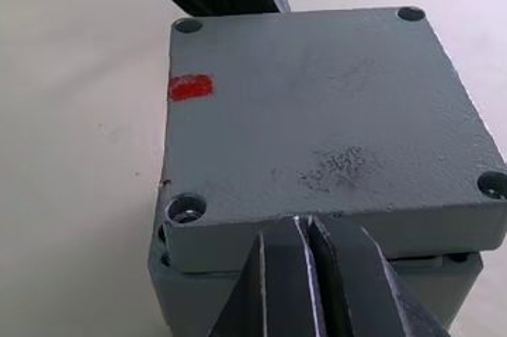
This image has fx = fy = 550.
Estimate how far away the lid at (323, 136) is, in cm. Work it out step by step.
Physical size ~ 6.9 cm
Opposite edges: (166, 147), (483, 126)
Size in pixels = sqrt((483 - 166)**2 + (147 - 126)**2) = 318 px
Distance from the camera = focal length * physical size / size in pixels = 550 * 6.9 / 318 = 11.9 cm
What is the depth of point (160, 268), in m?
0.116
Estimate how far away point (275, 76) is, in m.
0.134
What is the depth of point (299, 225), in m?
0.098
